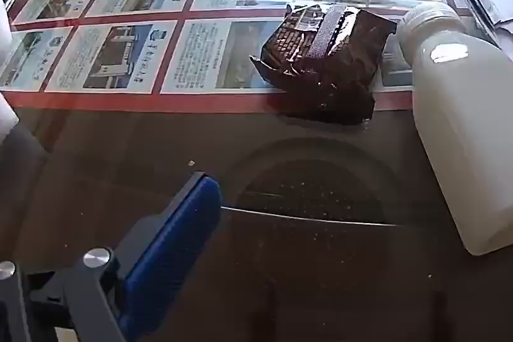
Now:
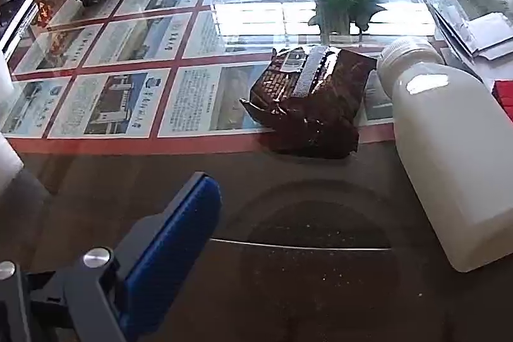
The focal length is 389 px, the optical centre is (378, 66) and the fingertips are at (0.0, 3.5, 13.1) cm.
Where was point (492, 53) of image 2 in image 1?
out of view
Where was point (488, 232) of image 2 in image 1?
out of view
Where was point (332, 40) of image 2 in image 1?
out of view
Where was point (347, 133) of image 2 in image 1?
[362, 98]
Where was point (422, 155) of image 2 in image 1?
[443, 127]
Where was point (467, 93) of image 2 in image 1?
[491, 66]
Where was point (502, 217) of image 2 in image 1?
out of view
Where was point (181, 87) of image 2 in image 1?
[188, 41]
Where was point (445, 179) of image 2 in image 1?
[465, 155]
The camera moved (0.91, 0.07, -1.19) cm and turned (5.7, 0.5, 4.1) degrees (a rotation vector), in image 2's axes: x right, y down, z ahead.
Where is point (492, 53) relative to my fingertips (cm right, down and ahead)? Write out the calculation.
Match in image 1: out of view, so can't triangulate
Depth by eye ≈ 28.4 cm
Right of the camera ≈ 8.6 cm
Down from the camera ≈ -1.0 cm
Offset = (right, down, depth) - fingertips = (8.6, -1.0, 28.4) - (0.0, 3.5, 13.1) = (8.6, -4.5, 15.3) cm
Between the fingers? no
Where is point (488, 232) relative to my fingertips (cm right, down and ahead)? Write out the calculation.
Match in image 1: out of view, so can't triangulate
Depth by eye ≈ 13.9 cm
Right of the camera ≈ 4.3 cm
Down from the camera ≈ 6.6 cm
Offset = (right, down, depth) - fingertips = (4.3, 6.6, 13.9) - (0.0, 3.5, 13.1) = (4.3, 3.1, 0.8) cm
Between the fingers? no
